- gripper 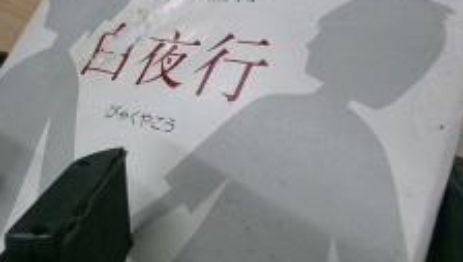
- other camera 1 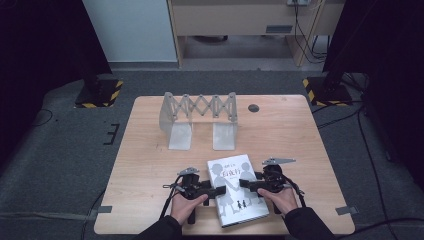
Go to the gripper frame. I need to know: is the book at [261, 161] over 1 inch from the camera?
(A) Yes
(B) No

(A)

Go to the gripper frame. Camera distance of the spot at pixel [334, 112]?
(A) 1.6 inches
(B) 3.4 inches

(B)

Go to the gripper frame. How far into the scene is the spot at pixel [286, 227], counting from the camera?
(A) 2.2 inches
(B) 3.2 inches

(B)

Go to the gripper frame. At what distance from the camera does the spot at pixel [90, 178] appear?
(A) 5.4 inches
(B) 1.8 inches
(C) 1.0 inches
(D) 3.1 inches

(D)

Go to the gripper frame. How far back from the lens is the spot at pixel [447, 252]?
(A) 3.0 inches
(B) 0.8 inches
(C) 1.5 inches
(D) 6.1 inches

(A)

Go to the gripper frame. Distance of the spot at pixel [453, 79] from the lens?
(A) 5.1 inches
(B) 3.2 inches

(B)

